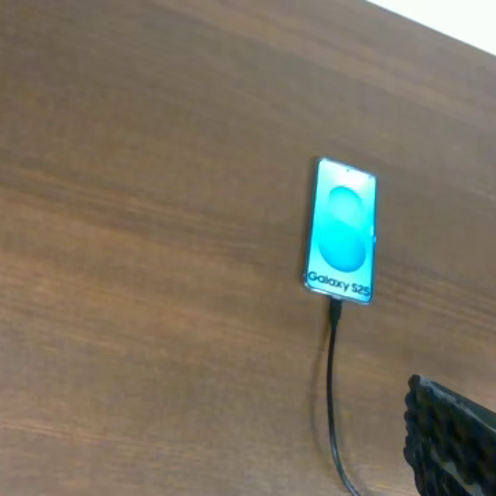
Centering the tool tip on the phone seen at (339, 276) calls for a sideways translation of 13 centimetres right.
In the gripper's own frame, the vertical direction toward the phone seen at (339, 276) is down.
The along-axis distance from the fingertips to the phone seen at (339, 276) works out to 30 centimetres.
